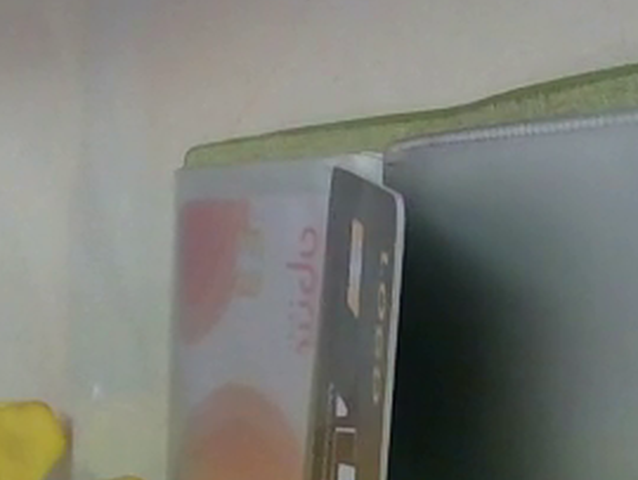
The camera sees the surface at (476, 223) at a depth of 11 cm.
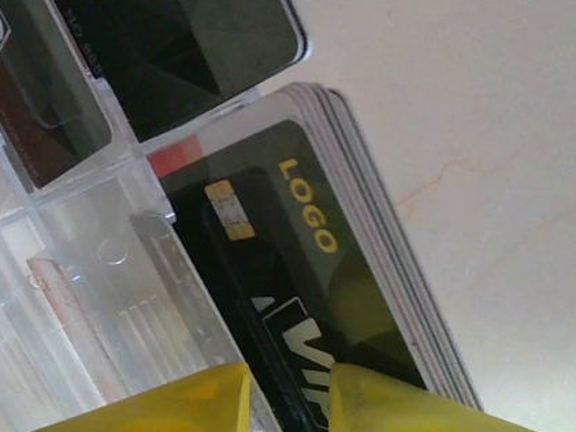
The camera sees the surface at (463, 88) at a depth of 20 cm.
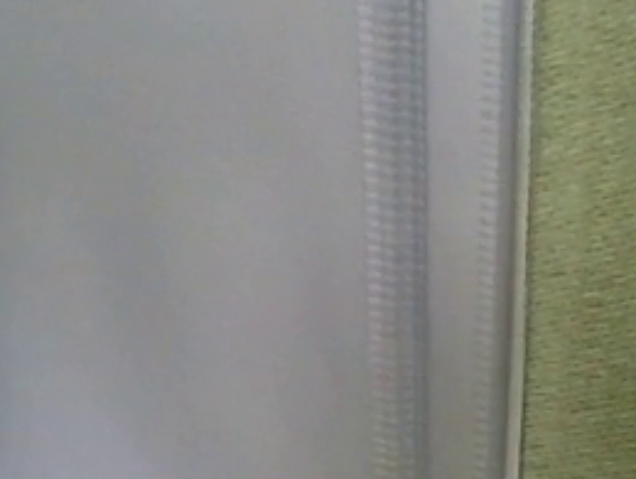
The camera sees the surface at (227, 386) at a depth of 9 cm.
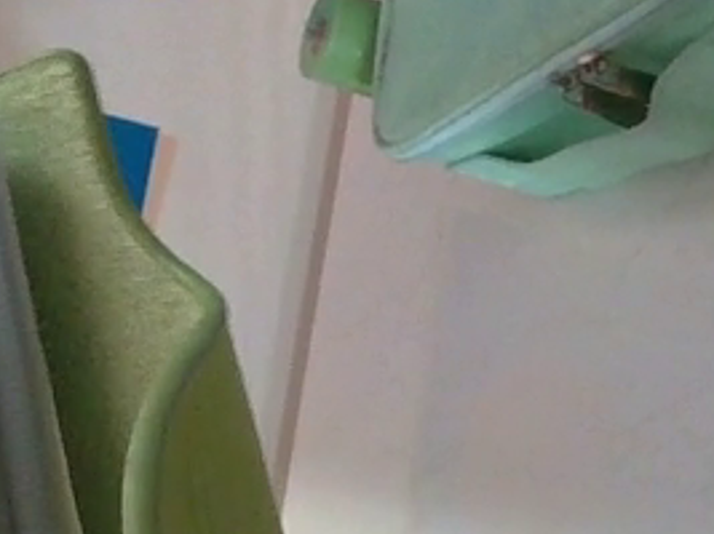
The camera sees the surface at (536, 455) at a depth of 47 cm.
